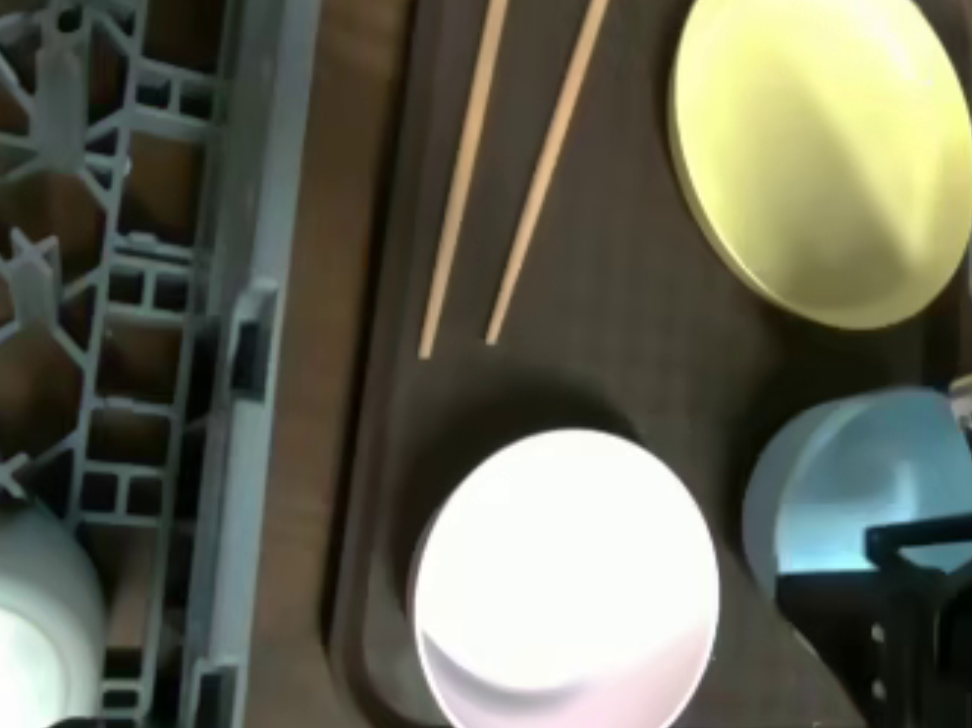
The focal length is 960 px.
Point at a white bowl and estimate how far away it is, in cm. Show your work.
Pixel: (567, 567)
Endpoints: (456, 493), (677, 714)
Span in pixels = sqrt((677 - 456)**2 + (714 - 493)**2) = 313 px
True span ~ 11.6 cm
Depth = focal length * true span / span in pixels = 960 * 11.6 / 313 = 35.6 cm
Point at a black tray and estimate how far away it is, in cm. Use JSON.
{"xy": [646, 352], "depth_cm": 41.1}
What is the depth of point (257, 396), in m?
0.246
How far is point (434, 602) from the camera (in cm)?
34.3
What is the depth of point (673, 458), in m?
0.413
